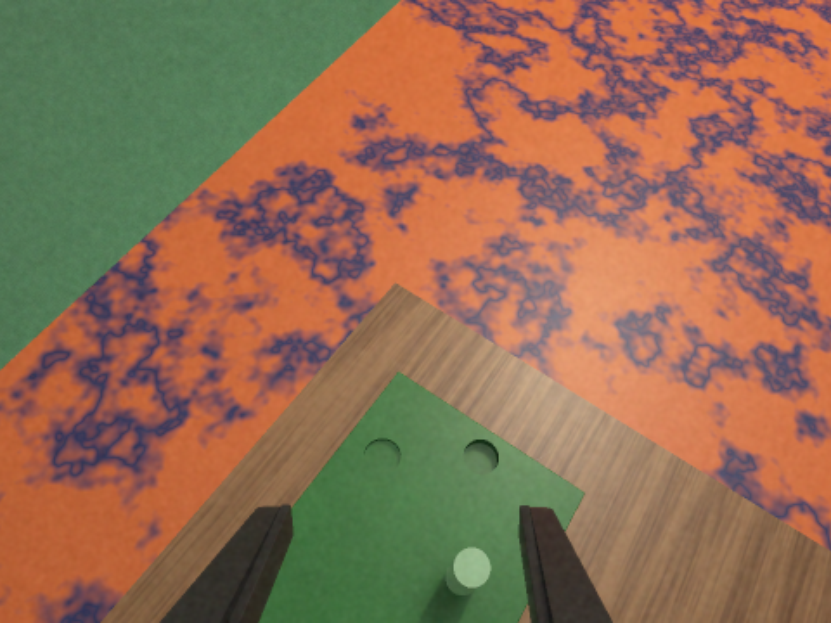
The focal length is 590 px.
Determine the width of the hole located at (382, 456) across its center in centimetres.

2

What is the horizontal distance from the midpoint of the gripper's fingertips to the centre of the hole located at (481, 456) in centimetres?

9

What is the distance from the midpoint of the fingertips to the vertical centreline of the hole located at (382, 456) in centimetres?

7

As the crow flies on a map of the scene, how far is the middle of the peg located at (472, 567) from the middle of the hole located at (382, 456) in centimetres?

8

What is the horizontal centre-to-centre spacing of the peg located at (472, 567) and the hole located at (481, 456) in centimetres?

6

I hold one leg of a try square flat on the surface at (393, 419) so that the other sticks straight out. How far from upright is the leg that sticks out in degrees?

0

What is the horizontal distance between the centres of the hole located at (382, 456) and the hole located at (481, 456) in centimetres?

6

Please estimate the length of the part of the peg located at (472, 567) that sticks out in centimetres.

4

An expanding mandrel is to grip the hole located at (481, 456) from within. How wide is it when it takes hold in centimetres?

2

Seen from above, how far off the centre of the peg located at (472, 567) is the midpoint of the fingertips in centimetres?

4

